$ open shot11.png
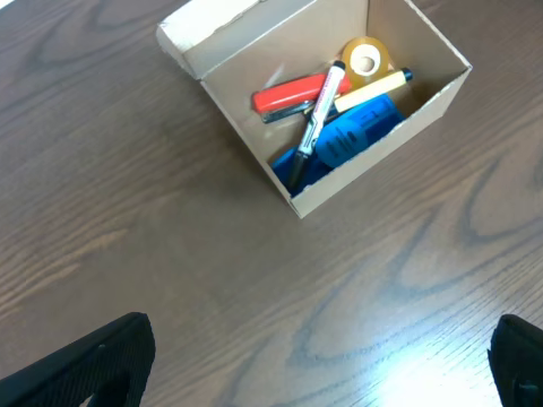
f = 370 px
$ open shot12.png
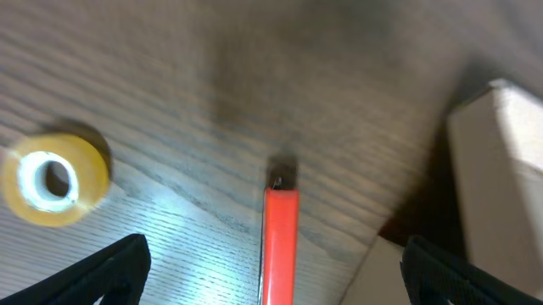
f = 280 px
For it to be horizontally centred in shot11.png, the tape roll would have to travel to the left.
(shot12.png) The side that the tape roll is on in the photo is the left.
